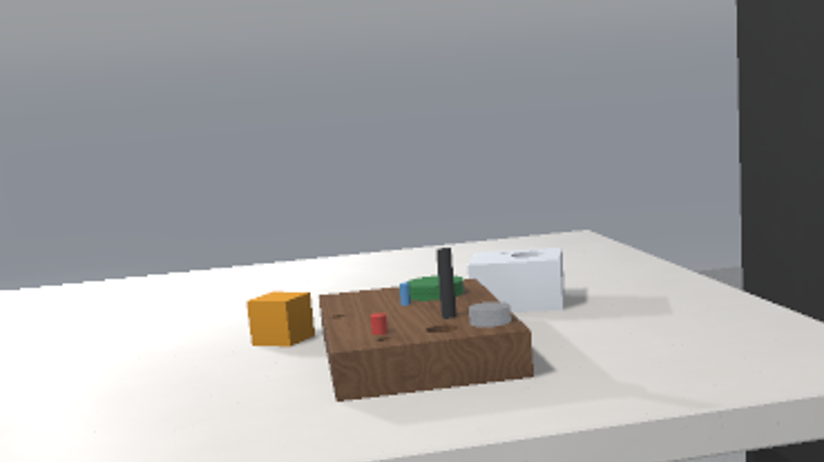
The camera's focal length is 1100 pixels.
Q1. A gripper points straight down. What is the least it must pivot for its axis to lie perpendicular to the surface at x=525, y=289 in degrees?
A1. 90

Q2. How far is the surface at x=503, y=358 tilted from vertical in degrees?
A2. 0

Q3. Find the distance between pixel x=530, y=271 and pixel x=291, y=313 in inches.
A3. 7.9

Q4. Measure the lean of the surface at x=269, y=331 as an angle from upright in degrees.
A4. 0

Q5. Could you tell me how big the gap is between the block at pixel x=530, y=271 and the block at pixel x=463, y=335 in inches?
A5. 0.3

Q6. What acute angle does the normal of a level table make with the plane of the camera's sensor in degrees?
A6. 8

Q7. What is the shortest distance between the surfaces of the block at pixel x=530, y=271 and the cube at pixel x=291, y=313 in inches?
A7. 5.2

